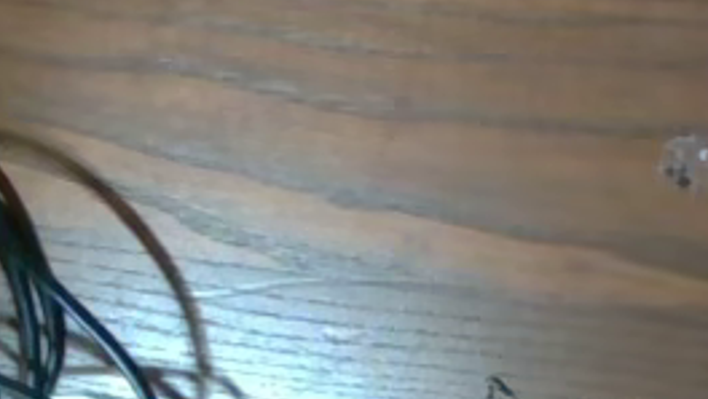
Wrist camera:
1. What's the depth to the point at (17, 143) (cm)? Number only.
25.7
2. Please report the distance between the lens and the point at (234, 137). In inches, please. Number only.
9.8
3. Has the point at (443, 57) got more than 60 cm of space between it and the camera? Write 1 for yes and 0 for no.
0
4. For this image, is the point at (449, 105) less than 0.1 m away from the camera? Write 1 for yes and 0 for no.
0
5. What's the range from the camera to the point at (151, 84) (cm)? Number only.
24.9
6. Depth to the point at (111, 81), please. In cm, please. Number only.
25.1
